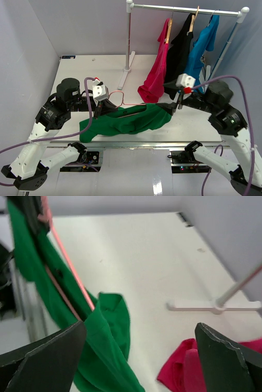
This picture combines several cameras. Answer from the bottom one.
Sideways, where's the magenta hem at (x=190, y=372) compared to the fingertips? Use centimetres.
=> right: 9.1 cm
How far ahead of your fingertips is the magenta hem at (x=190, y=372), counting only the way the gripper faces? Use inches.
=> approx. 2.7 in
